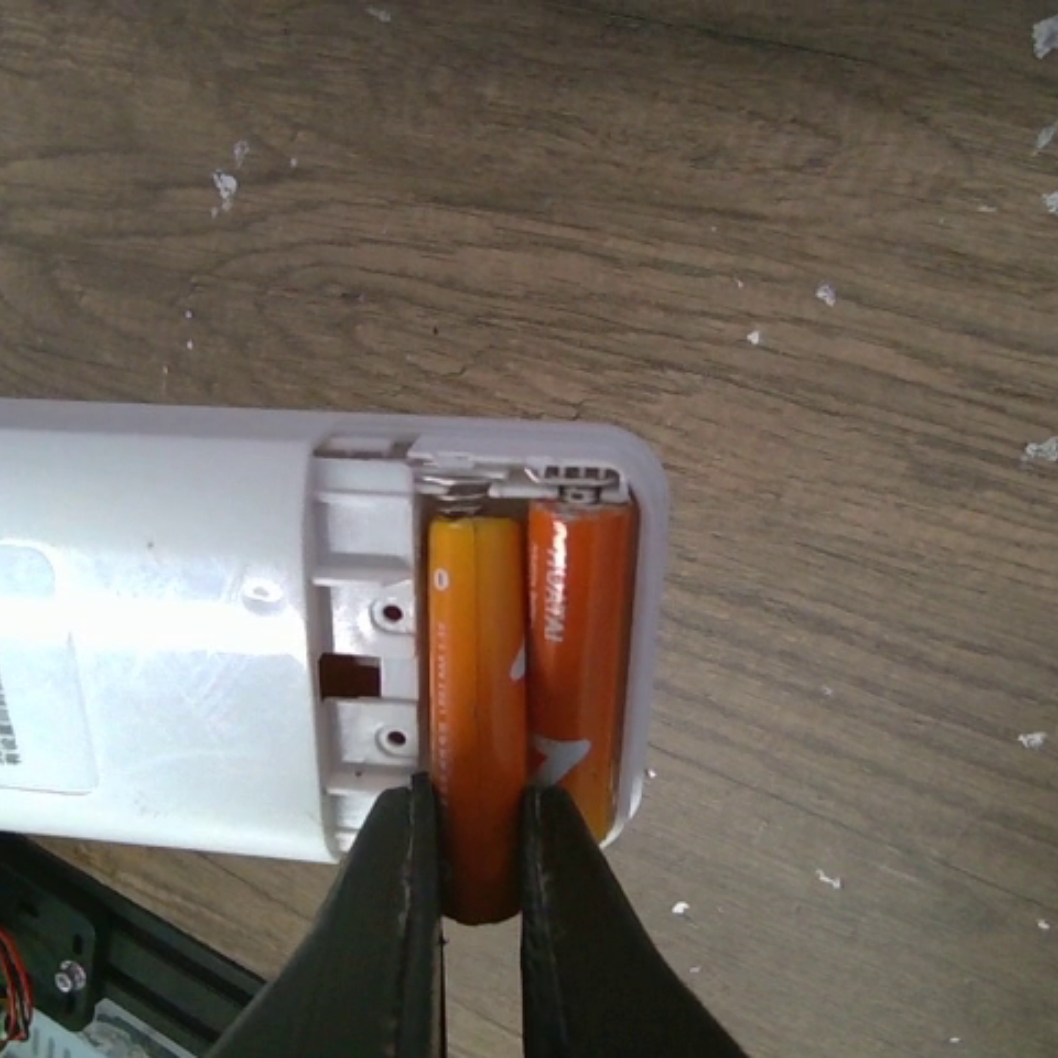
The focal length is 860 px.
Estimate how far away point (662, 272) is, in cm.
27.3
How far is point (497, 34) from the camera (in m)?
0.282
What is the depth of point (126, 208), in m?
0.351
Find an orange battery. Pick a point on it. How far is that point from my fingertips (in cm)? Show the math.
Where the fingertips would meet: pixel (519, 839), depth ~ 9.5 cm
Orange battery: pixel (477, 552), depth ~ 8.6 cm
Ahead = object depth - fingertip depth = 8.6 - 9.5 = -0.9 cm
Right of the fingertips ~ -0.4 cm
Down from the fingertips ~ -3.2 cm
Distance = sqrt(ahead**2 + right**2 + down**2) = sqrt((-0.9)**2 + (-0.4)**2 + (-3.2)**2) = 3.3 cm
